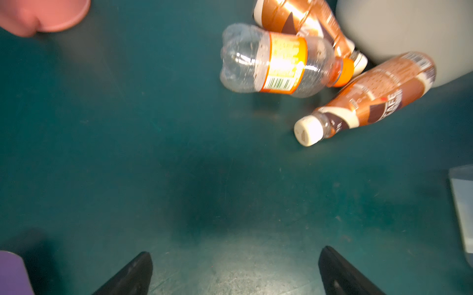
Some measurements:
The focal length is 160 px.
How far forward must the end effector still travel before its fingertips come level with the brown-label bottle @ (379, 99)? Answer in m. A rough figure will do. Looks like 0.13 meters.
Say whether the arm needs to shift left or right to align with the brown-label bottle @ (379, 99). Right for the brown-label bottle @ (379, 99).
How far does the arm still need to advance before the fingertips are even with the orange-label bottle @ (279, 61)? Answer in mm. About 130 millimeters, forward only.
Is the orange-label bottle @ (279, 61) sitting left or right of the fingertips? Right, I think.
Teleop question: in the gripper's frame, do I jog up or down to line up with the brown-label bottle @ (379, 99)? Move the gripper up.
